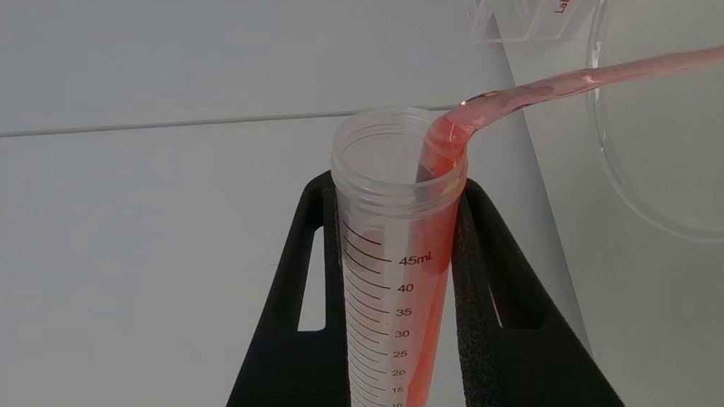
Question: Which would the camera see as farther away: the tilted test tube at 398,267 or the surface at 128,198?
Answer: the surface at 128,198

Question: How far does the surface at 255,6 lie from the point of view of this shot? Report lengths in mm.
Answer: 480 mm

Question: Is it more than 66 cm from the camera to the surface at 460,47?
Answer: nope

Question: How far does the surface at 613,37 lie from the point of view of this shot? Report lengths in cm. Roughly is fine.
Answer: 29 cm

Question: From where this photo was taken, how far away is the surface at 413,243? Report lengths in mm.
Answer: 112 mm

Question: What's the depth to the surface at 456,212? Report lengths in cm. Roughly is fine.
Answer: 12 cm

